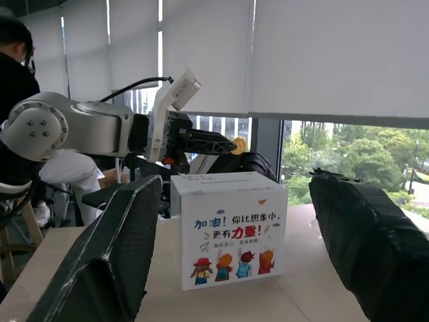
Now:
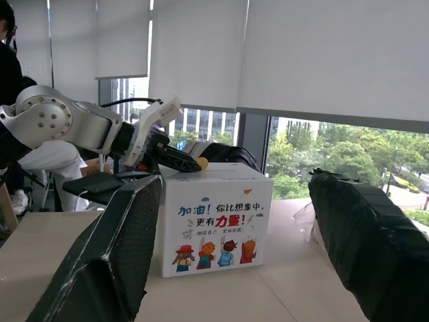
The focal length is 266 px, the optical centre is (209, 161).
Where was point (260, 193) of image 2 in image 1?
[275, 203]
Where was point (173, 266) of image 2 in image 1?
[192, 279]
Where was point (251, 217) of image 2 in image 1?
[267, 227]
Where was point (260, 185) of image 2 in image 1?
[275, 195]
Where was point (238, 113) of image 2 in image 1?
[250, 118]
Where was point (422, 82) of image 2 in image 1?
out of view
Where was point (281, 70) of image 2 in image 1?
[292, 73]
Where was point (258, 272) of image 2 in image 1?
[277, 282]
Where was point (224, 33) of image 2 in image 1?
[232, 39]
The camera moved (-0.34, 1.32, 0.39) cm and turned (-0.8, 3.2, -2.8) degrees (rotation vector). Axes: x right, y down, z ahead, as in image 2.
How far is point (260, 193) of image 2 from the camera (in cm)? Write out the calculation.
In image 1: (275, 203)
Lens distortion: small
With the camera's turn undone = (275, 203) rotated by (0.8, -3.2, 2.8) degrees = (257, 201)
Parallax in y = 201 - 193 = 8 px, too small to triangulate
Depth by eye: about 40.2 cm
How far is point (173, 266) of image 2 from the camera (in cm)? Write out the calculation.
In image 1: (192, 279)
Lens distortion: small
With the camera's turn undone = (192, 279) rotated by (0.8, -3.2, 2.8) degrees = (172, 274)
Parallax in y = 274 - 266 = 8 px, too small to triangulate
Depth by eye: about 37.8 cm
